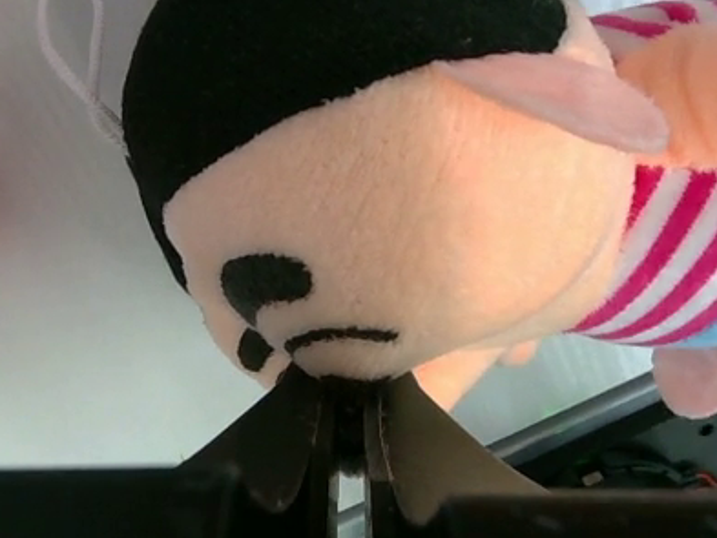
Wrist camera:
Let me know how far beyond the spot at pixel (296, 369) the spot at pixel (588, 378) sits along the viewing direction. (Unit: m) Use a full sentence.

From the camera, the spot at pixel (588, 378) is more distant than the spot at pixel (296, 369) by 0.167 meters.

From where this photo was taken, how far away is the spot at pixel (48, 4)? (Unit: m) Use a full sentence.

The camera is separated from the spot at pixel (48, 4) by 0.189 meters.

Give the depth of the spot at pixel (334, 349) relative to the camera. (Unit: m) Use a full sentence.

The spot at pixel (334, 349) sits 0.101 meters from the camera.

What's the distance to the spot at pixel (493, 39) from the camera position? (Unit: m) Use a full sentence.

The camera sees the spot at pixel (493, 39) at a depth of 0.094 meters.

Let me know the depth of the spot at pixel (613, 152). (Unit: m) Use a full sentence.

The estimated depth of the spot at pixel (613, 152) from the camera is 0.102 meters.

